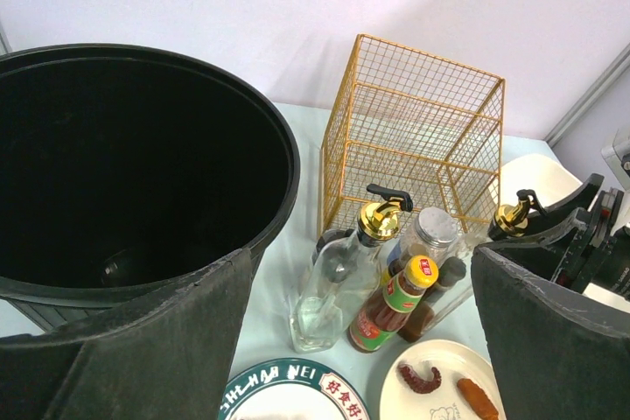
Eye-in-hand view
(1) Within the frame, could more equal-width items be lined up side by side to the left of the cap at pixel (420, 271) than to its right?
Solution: yes
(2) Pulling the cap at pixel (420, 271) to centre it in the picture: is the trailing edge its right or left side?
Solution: right
